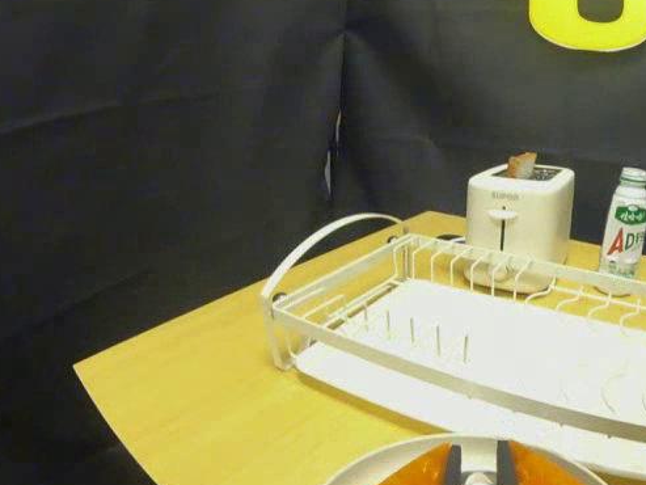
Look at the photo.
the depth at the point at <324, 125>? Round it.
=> around 105 centimeters
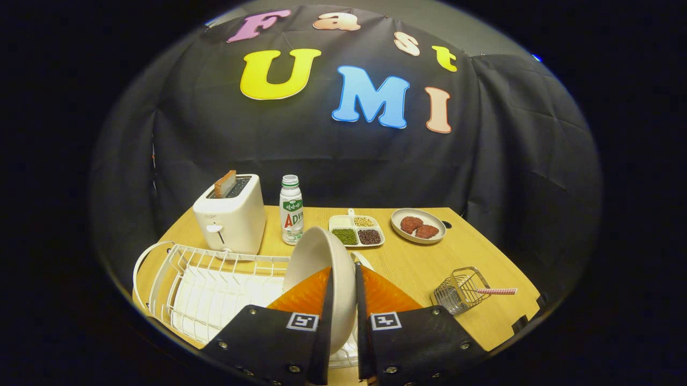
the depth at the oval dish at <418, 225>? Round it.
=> around 55 centimeters
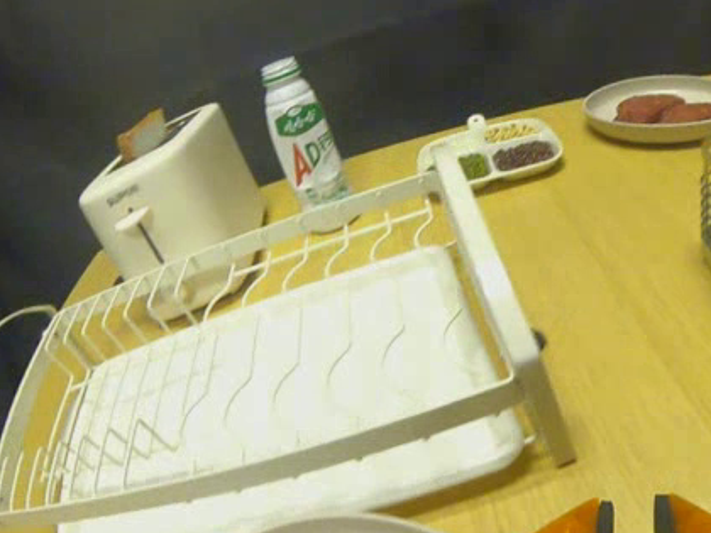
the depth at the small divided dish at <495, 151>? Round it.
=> around 61 centimeters
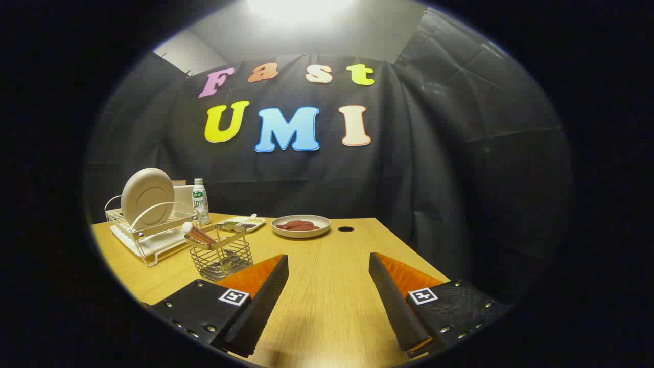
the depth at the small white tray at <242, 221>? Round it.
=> around 55 centimeters
